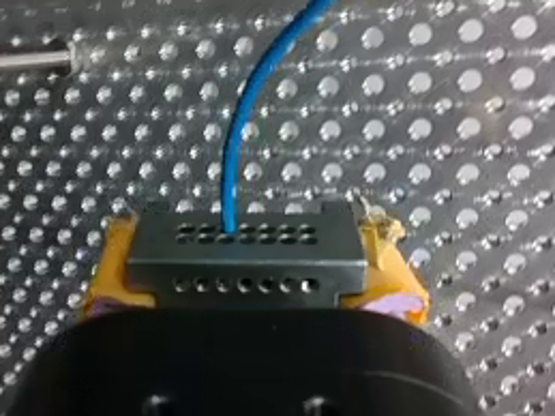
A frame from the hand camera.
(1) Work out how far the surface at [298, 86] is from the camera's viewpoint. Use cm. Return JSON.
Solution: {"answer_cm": 29.8}
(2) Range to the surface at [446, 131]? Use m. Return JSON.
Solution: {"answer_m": 0.283}
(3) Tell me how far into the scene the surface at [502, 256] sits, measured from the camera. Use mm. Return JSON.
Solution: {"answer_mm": 291}
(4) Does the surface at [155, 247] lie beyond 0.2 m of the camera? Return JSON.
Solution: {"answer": false}
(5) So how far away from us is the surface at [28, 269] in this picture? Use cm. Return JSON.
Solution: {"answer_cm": 38.2}
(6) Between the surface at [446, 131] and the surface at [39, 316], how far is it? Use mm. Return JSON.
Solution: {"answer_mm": 264}
